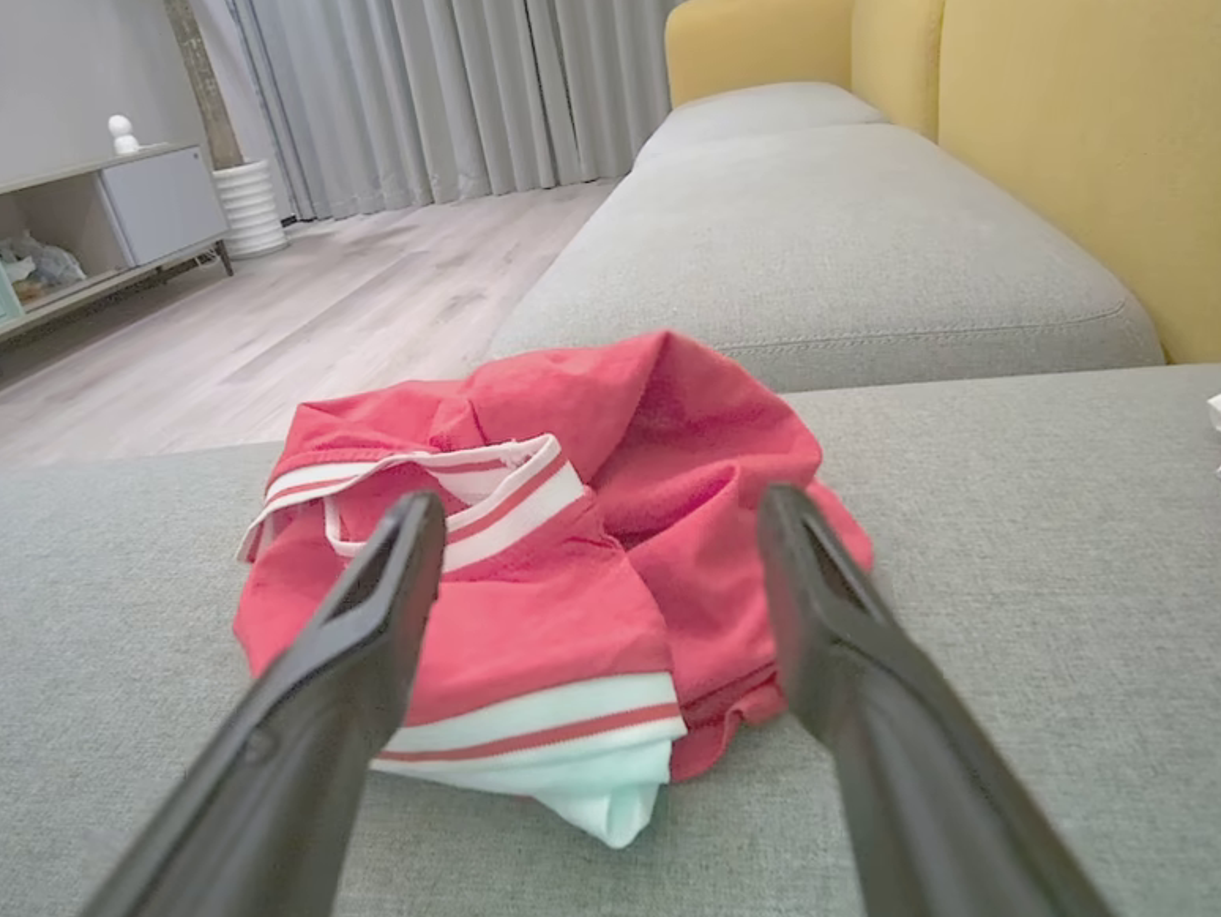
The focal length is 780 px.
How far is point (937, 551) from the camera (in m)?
0.274
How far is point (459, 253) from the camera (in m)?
2.711
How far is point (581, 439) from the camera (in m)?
0.245
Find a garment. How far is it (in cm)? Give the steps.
Location: (543, 564)
Opposite edges: (411, 775), (676, 333)
Apparent size = √((676 − 411)² + (775 − 333)²) = 515 px
Real size ≈ 15.1 cm
Distance = focal length × real size / apparent size = 780 × 15.1 / 515 = 22.9 cm
